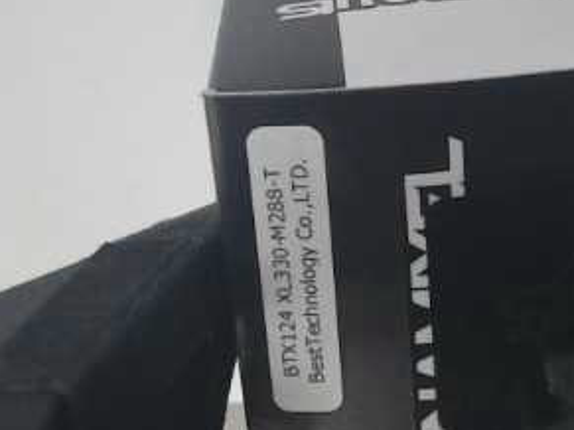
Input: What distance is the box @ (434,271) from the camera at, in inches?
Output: 5.6 inches
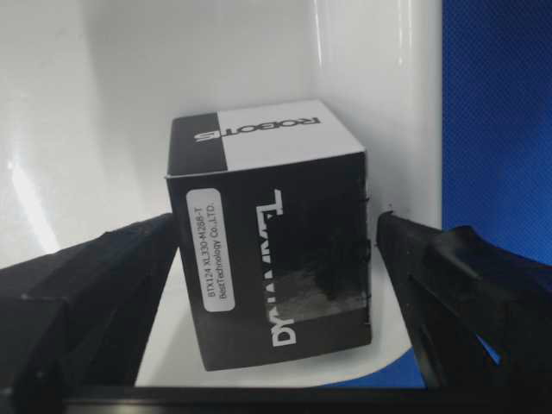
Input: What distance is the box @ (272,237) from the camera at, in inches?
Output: 5.3 inches
